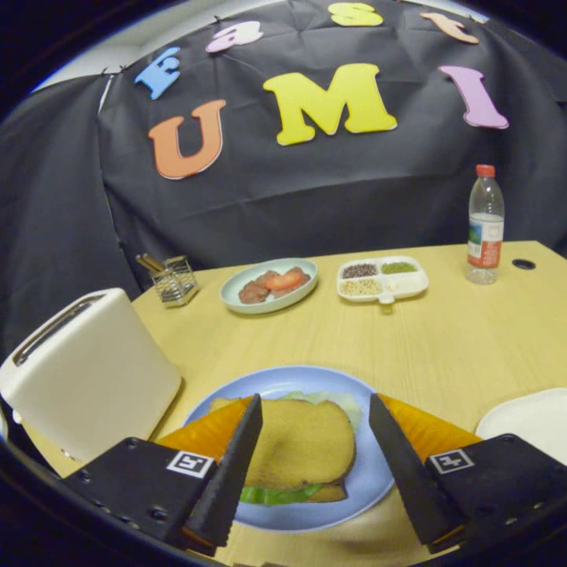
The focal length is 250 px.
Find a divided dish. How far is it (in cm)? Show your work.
Position in the image: (382, 278)
Edges: (335, 286), (427, 275)
Size in the image = sqrt((427 - 335)^2 + (286 - 275)^2) = 93 px
Actual size: about 17.2 cm
Depth = focal length * actual size / size in the image = 250 * 17.2 / 93 = 46.2 cm
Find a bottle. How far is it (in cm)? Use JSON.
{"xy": [485, 228], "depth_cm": 34.7}
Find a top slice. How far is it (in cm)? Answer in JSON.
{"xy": [299, 441], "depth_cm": 16.6}
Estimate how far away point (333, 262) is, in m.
0.612
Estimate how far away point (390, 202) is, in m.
0.673
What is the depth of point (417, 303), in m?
0.396
